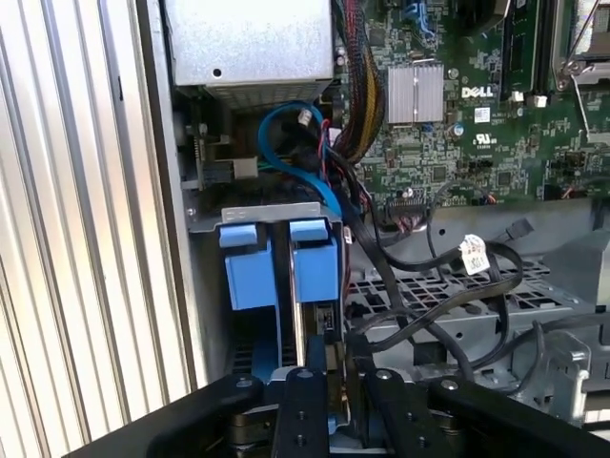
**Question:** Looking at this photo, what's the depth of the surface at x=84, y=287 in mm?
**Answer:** 328 mm.

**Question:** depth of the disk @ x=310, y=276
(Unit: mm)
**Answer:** 176 mm.

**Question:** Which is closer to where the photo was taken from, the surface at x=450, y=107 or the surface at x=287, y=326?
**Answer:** The surface at x=287, y=326.

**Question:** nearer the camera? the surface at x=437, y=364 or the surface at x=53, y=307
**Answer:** The surface at x=437, y=364.

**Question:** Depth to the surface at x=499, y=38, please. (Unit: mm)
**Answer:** 289 mm.

